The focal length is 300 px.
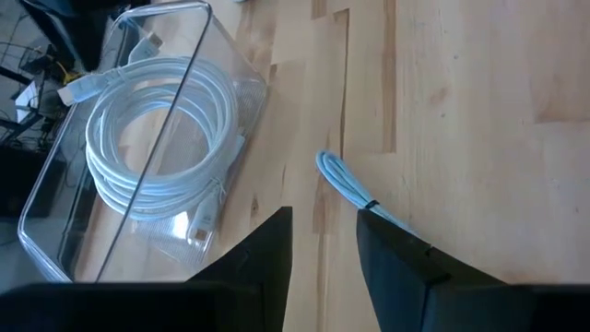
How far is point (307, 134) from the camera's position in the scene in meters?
0.273

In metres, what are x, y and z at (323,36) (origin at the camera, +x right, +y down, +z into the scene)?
(0.026, -0.132, 0.298)

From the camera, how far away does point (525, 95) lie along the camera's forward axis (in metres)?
0.198

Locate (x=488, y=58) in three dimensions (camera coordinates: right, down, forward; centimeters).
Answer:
(13.9, -8.0, 21.6)

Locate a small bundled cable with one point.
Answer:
(346,180)

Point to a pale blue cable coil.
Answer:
[158, 138]

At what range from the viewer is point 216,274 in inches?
2.43

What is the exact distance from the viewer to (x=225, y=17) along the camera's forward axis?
15.16 inches

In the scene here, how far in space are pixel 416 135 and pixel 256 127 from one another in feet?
0.508

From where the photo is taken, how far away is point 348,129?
0.834 ft

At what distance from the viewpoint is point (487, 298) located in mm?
43

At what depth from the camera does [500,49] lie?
213mm

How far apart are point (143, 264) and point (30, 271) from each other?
2.522 meters

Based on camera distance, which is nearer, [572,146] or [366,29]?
[572,146]

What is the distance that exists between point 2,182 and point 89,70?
8.544ft

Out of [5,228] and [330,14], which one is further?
[5,228]

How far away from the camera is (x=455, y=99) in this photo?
0.718ft

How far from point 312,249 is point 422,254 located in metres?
0.175
